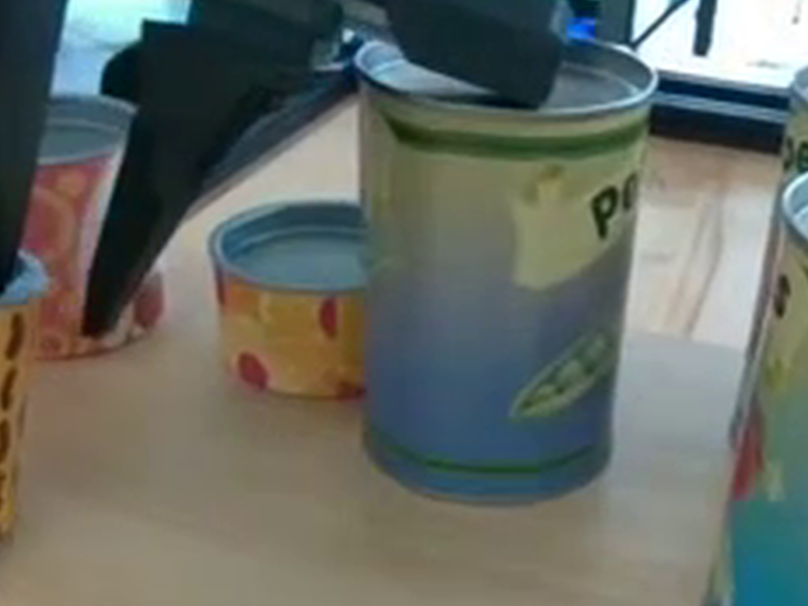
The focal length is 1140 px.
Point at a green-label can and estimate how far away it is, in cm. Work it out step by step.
Location: (491, 271)
Edges: (507, 103), (507, 502)
Span in pixels = 502 - 103 = 399 px
Real span ~ 9.5 cm
Depth = focal length * real span / span in pixels = 1140 * 9.5 / 399 = 27.1 cm
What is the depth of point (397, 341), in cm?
26.9
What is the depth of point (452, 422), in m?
0.273
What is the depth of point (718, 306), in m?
0.486
